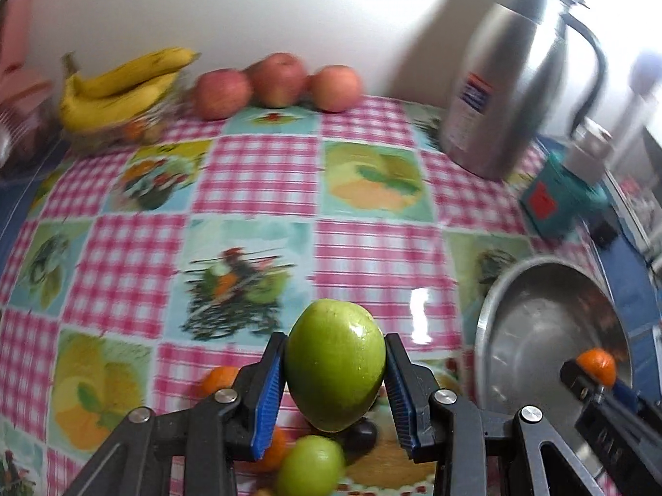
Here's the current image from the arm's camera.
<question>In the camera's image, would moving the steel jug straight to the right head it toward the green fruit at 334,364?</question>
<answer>no</answer>
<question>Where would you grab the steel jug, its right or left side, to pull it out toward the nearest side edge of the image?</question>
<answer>right</answer>
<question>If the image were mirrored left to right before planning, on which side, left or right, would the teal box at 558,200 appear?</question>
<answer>left</answer>
